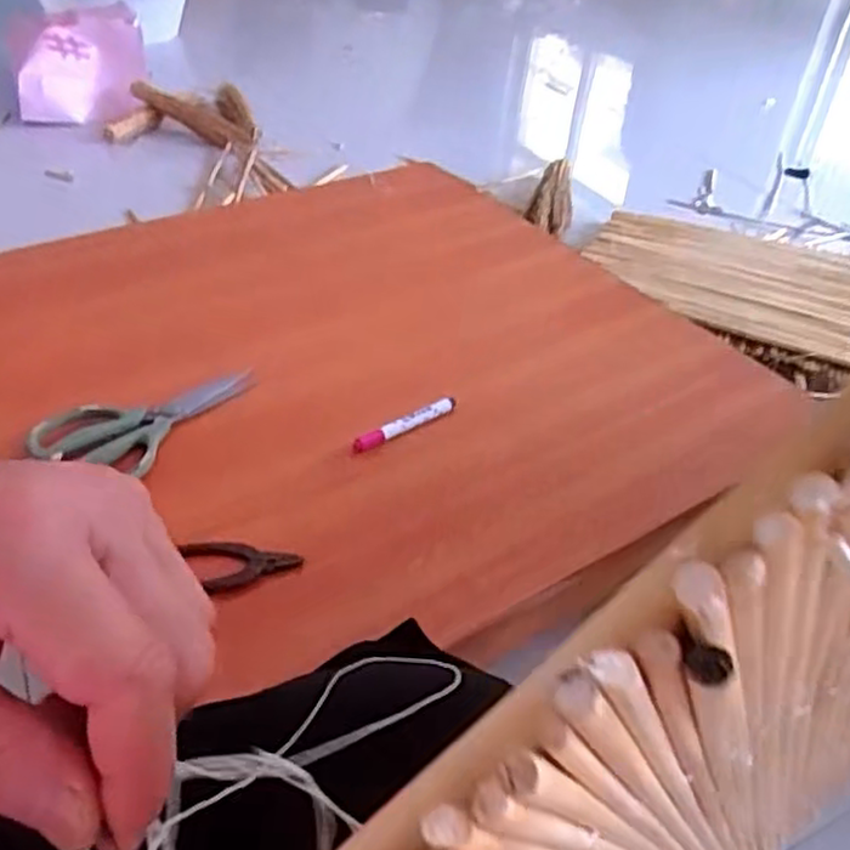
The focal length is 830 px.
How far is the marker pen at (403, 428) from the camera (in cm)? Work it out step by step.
Opposite edges: (352, 448), (455, 401)
Physical size parallel to the image plane ≈ 10.1 cm
Size in pixels = √((455 - 352)² + (448 - 401)²) = 113 px
Distance from the camera = focal length × physical size / size in pixels = 830 × 10.1 / 113 = 74.2 cm
